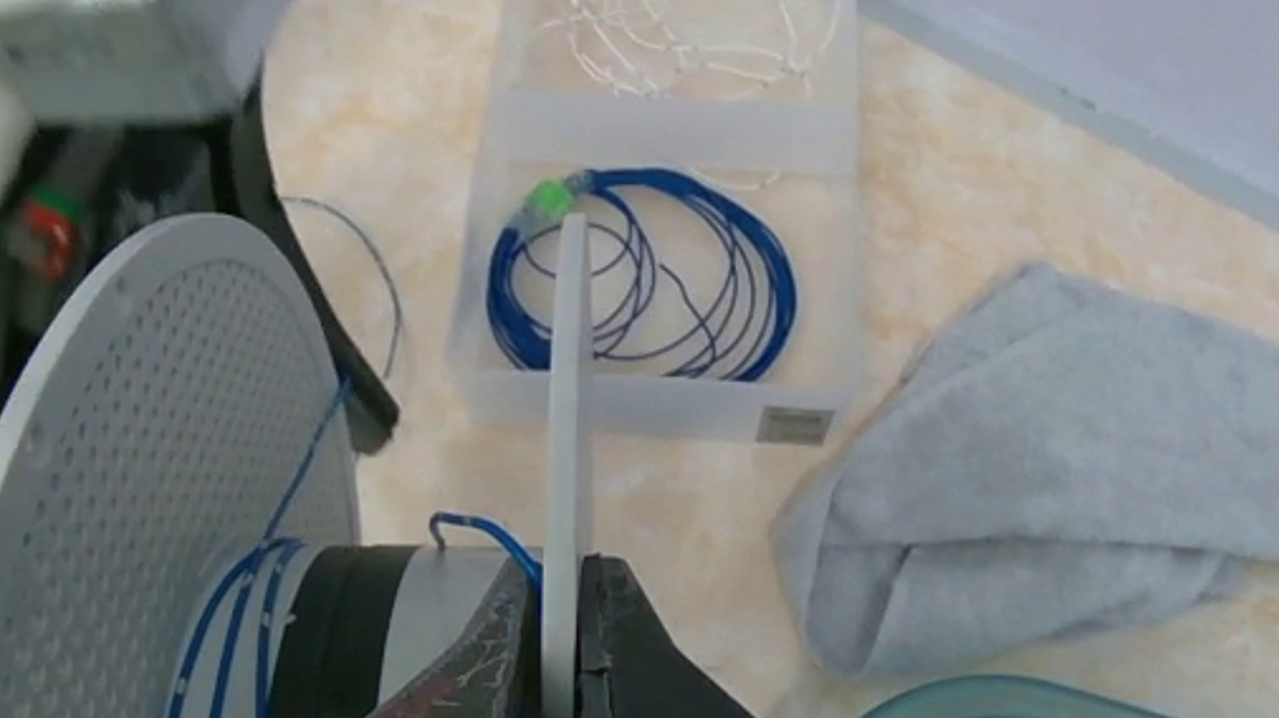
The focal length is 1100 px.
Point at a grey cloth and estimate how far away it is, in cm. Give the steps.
Pixel: (1105, 453)
Edges: (1050, 269), (1135, 623)
Size in the image = sqrt((1135 - 1050)**2 + (623 - 269)**2) = 364 px
Actual size ~ 15.5 cm
Distance from the camera = focal length * actual size / size in the image = 1100 * 15.5 / 364 = 46.8 cm
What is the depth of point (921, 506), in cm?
45.2
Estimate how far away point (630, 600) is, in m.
0.122
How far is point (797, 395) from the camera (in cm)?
44.9
